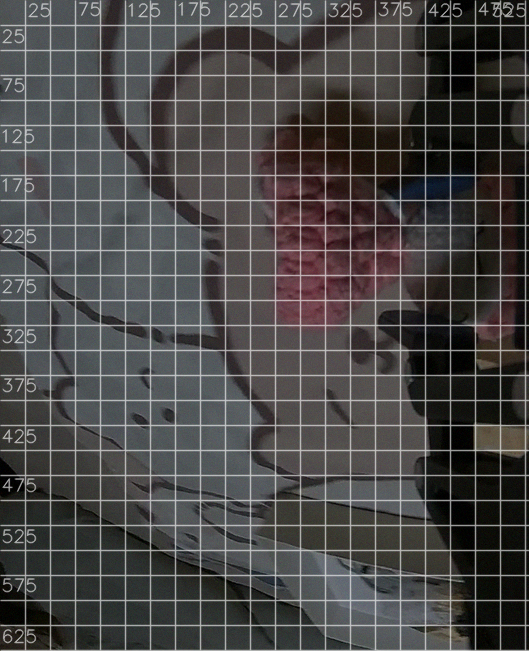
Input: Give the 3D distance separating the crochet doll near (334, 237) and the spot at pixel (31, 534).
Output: 108.1 centimetres.
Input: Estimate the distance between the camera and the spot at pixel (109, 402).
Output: 42.9 centimetres.
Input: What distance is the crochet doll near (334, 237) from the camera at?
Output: 11.9 centimetres.
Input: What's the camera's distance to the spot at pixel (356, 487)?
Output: 34.4 centimetres.
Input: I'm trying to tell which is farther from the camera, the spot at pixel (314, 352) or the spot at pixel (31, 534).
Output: The spot at pixel (31, 534).
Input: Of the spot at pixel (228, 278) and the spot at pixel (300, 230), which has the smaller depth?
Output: The spot at pixel (300, 230).
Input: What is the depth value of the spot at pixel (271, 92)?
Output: 17.0 centimetres.
